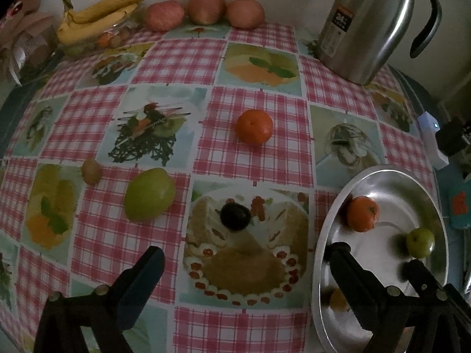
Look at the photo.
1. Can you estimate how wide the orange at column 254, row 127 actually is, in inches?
Around 1.4in across.
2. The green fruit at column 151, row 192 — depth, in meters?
I'd estimate 0.145m.
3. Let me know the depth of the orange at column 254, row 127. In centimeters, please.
18.0cm or so.
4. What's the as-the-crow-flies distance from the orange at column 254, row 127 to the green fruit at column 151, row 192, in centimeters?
Approximately 10.8cm.
